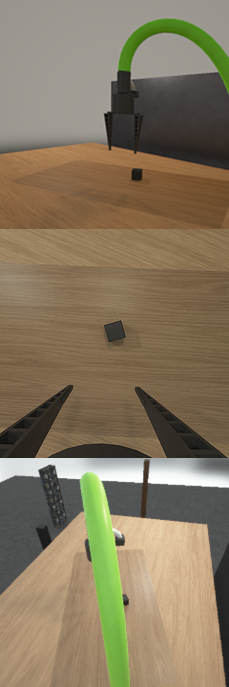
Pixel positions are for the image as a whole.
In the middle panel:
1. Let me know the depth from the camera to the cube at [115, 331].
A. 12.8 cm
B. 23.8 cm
B
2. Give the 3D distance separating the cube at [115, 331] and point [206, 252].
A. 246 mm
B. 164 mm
A
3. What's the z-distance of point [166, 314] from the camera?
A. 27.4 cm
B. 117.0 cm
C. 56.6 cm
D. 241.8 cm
A
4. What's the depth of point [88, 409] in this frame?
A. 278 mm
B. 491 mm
A
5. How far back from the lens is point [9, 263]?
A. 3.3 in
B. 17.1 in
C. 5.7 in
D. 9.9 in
D
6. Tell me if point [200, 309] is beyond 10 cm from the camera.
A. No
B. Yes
B
